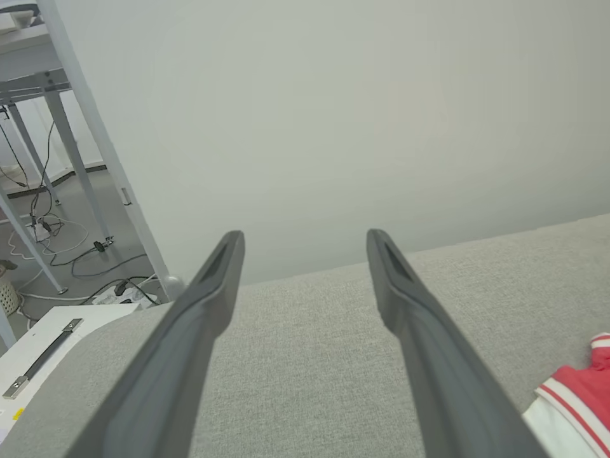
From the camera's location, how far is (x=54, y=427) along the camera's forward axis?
27.5cm

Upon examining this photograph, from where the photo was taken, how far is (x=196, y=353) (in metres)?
0.068

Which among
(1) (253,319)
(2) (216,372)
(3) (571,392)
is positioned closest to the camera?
(3) (571,392)

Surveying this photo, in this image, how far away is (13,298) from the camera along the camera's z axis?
1.046 metres

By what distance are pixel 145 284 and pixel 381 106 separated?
36.68 inches

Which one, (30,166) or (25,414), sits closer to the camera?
(25,414)

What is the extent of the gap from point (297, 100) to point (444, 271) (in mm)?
339

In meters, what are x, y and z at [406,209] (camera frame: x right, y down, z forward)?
(0.199, -0.039, 0.616)

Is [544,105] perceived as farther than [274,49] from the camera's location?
Yes

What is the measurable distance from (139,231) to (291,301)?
401 millimetres

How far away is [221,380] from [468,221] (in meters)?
0.560

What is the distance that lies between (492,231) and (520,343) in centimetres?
43.7

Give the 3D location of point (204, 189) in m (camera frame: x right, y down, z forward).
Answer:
(-0.187, -0.075, 0.570)

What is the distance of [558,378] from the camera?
23.2 centimetres

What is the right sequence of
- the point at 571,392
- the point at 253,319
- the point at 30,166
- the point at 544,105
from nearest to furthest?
the point at 571,392, the point at 253,319, the point at 544,105, the point at 30,166

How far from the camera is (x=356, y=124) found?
527 millimetres

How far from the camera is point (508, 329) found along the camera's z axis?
0.286 m

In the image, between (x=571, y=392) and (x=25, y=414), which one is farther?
(x=25, y=414)

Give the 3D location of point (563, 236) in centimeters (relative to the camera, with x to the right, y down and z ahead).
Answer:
(34.1, 1.0, 41.3)

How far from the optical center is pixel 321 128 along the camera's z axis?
526mm

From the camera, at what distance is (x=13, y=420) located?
1.611ft

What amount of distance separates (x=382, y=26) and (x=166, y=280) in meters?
0.629

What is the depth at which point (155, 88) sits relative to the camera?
476 mm
